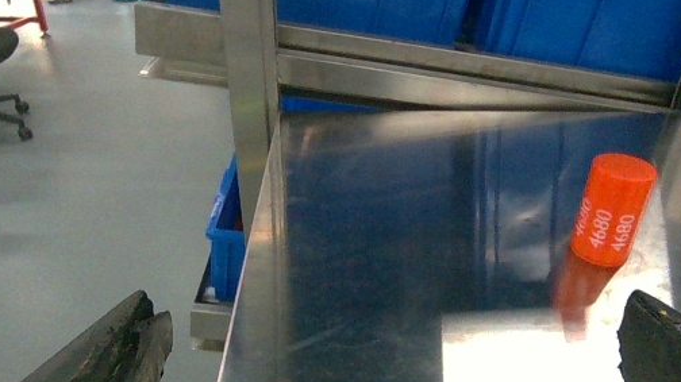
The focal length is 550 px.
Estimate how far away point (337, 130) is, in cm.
67.8
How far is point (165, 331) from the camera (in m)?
0.103
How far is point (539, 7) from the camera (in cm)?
75.4
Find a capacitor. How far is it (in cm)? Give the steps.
Location: (615, 209)
Opposite edges: (592, 265), (629, 154)
Size in the image = sqrt((629 - 592)^2 + (265 - 154)^2) = 117 px
Actual size: about 9.5 cm
Distance from the camera = focal length * actual size / size in the image = 550 * 9.5 / 117 = 44.7 cm
